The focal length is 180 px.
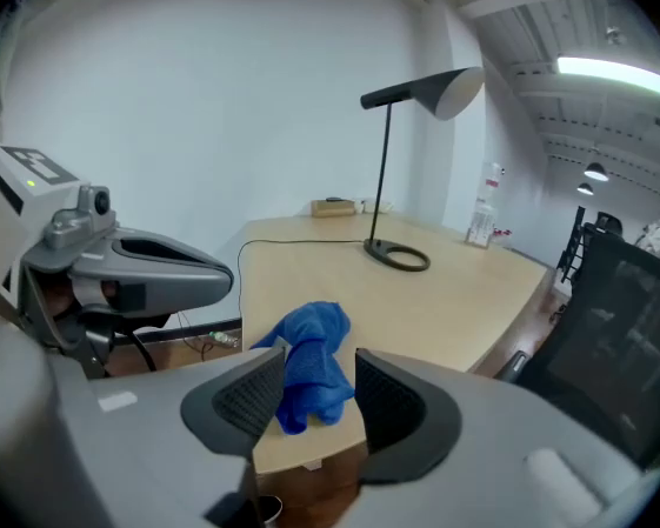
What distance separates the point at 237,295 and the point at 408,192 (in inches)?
57.64

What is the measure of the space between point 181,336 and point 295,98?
1.701 meters

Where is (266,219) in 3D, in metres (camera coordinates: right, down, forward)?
(-0.357, -0.253, 0.949)

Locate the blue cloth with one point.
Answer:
(307, 362)

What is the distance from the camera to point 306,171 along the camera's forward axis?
941 mm

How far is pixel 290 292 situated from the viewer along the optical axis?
0.349 meters

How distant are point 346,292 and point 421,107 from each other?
1.558 meters

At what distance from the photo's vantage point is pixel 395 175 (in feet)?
3.861

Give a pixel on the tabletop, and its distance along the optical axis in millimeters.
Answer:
(444, 300), 329 millimeters

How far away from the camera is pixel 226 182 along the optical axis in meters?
0.801

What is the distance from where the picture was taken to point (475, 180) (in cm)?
119.1

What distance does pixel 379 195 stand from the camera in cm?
50.1

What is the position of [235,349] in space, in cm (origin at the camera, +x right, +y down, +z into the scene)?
(-61.8, 57.2, 102.4)

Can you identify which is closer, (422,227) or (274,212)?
(422,227)

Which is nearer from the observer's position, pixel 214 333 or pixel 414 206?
pixel 214 333

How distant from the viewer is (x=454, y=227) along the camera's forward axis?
1305 mm

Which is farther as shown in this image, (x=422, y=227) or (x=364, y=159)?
(x=364, y=159)

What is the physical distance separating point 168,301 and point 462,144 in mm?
1674

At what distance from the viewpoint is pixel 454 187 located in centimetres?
112.5
